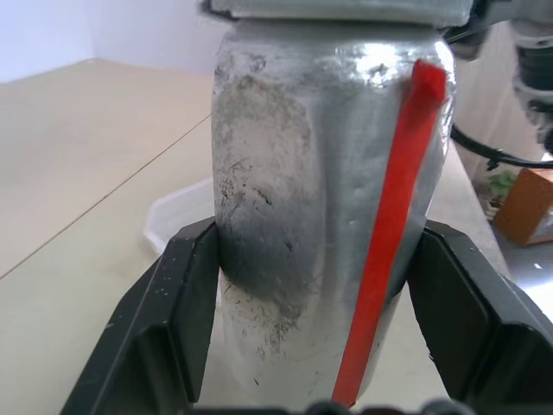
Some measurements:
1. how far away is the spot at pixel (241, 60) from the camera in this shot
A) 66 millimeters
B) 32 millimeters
A)
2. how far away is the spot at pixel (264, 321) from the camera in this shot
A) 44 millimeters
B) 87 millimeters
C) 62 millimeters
B)
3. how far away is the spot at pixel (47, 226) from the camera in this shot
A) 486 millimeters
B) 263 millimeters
B)
